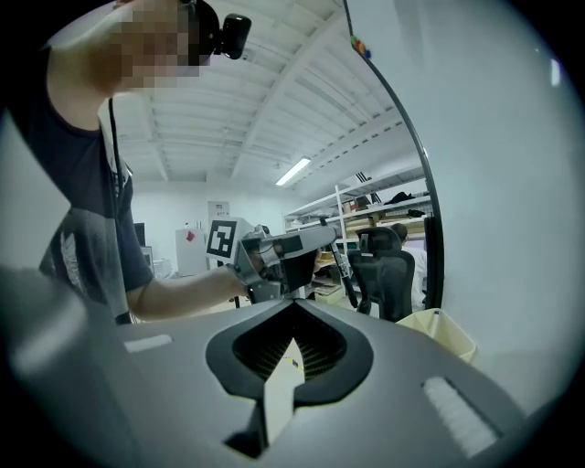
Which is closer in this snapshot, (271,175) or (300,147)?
(300,147)

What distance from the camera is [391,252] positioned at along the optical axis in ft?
2.20

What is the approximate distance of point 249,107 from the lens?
4.549 feet

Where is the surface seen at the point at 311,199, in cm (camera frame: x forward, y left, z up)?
(434.4, -52.1, 108.5)

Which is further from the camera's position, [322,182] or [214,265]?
[322,182]

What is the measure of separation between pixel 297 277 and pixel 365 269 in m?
0.85

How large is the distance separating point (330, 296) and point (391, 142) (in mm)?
2848

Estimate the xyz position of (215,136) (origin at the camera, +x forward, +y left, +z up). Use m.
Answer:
(1.769, 1.279, 1.555)

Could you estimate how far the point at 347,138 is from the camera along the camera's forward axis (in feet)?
6.89

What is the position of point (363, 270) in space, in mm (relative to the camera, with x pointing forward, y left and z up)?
(905, -484, -260)

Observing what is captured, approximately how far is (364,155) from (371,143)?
11.23 inches

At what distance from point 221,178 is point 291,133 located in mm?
1872

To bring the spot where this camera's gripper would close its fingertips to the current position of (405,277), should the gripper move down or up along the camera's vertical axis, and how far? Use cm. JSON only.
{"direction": "down", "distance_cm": 19.2}

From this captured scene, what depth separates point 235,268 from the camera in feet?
0.56

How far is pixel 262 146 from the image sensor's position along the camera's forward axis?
2.25 metres

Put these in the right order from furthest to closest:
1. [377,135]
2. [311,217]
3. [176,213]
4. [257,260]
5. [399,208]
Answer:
[311,217] > [176,213] > [377,135] > [399,208] > [257,260]

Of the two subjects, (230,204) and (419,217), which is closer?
(419,217)

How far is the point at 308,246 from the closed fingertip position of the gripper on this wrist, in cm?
8.6

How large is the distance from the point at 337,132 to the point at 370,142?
707mm

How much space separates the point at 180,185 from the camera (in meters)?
2.46

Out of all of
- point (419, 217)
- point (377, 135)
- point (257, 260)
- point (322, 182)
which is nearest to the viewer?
point (257, 260)

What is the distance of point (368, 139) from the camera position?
215.1 cm

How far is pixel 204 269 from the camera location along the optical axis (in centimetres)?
223.1

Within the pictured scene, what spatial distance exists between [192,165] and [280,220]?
247.2 centimetres

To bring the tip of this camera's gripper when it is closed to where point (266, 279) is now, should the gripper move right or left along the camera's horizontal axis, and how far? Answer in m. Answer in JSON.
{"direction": "left", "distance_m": 0.034}

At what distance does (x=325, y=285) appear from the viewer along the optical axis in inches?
89.68

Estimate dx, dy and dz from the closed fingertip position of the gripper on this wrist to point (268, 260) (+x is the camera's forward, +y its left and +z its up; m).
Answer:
(0.080, 0.030, 0.015)
